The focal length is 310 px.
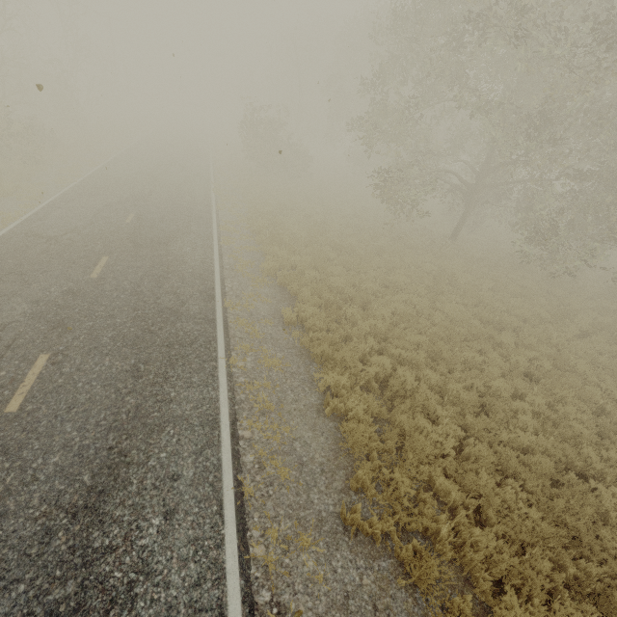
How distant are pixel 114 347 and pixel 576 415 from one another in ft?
38.9

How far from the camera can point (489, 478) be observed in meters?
6.09

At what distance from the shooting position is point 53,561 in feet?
12.9

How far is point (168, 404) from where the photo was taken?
20.3 ft

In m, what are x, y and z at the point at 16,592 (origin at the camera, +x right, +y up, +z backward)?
(-3.44, -3.35, -3.63)

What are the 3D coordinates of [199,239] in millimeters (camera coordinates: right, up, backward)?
(-4736, 2983, -13352)

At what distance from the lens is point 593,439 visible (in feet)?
23.4

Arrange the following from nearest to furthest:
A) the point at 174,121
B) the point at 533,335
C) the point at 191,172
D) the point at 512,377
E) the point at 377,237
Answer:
the point at 512,377 → the point at 533,335 → the point at 377,237 → the point at 191,172 → the point at 174,121

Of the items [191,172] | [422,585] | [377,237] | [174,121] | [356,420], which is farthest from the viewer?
[174,121]

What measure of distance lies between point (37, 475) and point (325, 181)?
29407 mm

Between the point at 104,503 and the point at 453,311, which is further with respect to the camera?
the point at 453,311

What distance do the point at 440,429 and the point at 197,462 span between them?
5.19 metres

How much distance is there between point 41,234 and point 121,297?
216 inches

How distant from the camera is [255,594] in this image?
4.18 m

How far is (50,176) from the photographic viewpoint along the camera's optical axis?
57.7 feet

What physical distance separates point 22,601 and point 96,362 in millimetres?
4012

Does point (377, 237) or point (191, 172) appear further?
point (191, 172)

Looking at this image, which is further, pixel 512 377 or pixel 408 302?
pixel 408 302

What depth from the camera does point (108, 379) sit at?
638 cm

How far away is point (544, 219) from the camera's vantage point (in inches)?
624

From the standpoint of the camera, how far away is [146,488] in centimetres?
484

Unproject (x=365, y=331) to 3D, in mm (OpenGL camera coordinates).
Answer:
(1768, -698, -9508)
